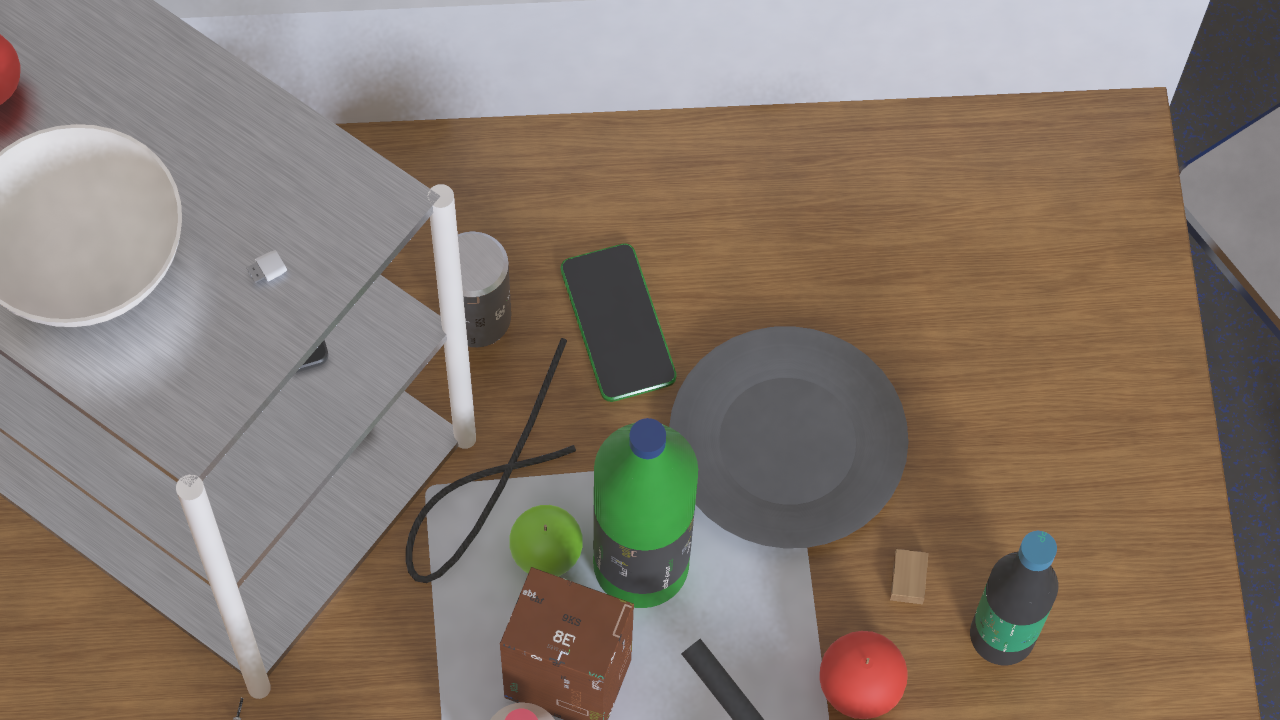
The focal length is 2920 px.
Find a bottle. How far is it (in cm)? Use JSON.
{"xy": [643, 512], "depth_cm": 243.9}
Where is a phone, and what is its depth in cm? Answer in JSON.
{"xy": [618, 322], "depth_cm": 276.1}
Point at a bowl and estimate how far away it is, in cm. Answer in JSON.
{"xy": [83, 224], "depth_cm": 224.1}
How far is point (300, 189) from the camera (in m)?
2.260
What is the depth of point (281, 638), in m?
2.627
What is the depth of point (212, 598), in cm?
264.1
